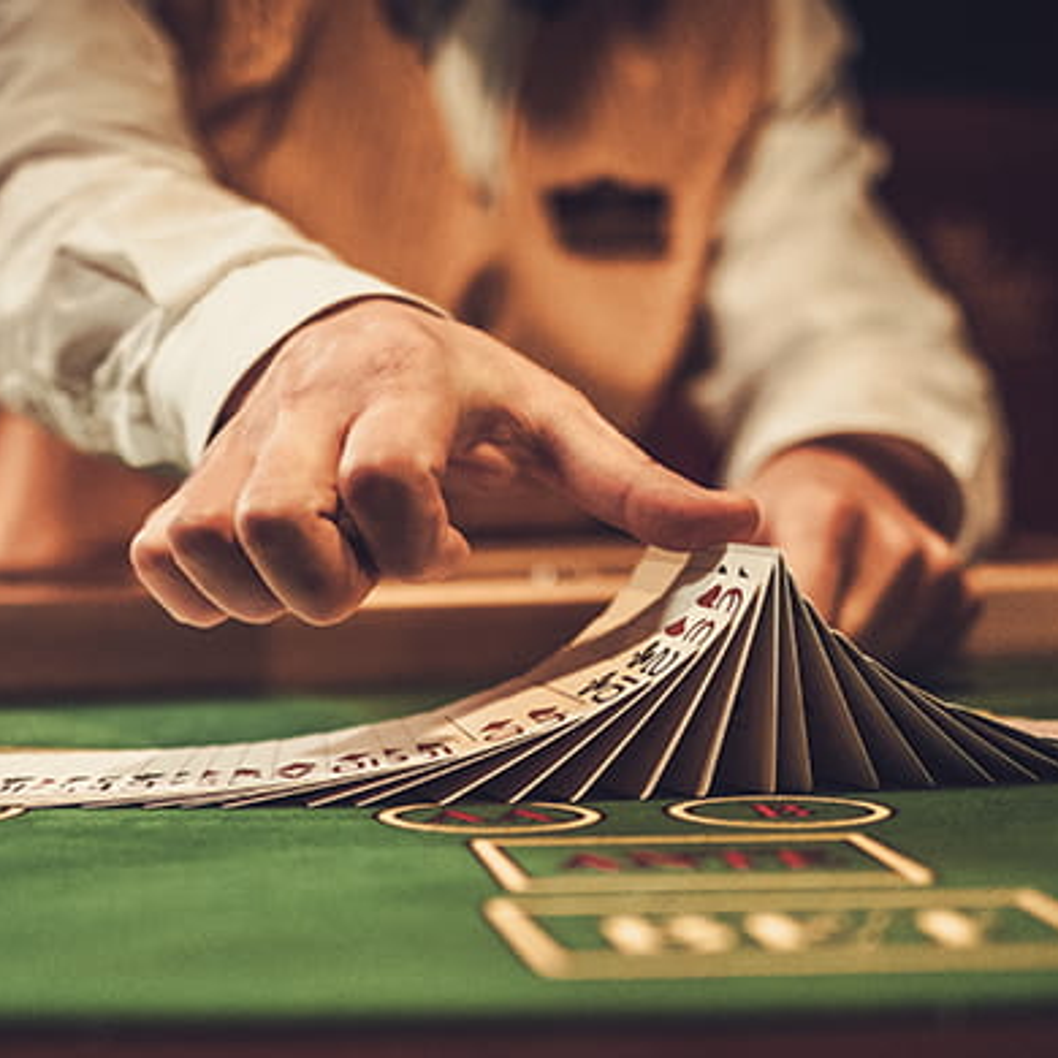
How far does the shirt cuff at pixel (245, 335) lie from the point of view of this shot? roughly 850 mm
